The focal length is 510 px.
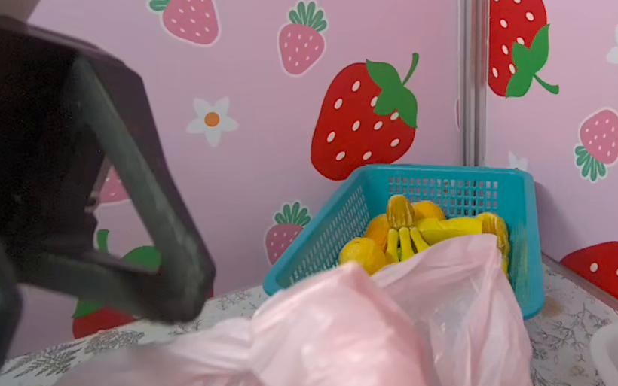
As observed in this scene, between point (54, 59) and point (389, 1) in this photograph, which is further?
point (389, 1)

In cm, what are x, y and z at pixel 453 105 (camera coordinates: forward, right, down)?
(81.1, 24.5, -13.8)

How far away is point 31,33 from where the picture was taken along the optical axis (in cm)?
15.3

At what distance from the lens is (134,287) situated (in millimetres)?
143

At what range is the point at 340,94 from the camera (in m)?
0.746

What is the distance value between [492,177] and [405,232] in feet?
0.541

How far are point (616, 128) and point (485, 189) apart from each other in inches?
8.28

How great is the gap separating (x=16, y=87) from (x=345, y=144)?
63.4cm

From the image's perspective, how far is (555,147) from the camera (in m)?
0.661

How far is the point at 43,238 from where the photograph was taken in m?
0.167

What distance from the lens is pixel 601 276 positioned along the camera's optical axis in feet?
2.053

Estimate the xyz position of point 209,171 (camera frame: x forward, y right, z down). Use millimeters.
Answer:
(724, -125, -31)

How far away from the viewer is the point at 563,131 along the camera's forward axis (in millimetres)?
643

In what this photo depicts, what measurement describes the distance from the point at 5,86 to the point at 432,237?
0.572 m

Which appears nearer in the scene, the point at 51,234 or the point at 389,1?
the point at 51,234

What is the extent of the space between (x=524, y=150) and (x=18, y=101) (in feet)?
2.286

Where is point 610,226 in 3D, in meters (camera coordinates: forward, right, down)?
(0.593, 0.387, 0.042)

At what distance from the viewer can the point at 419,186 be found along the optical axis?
2.473 ft

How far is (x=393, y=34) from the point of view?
2.435 ft

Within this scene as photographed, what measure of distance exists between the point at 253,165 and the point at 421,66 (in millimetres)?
294
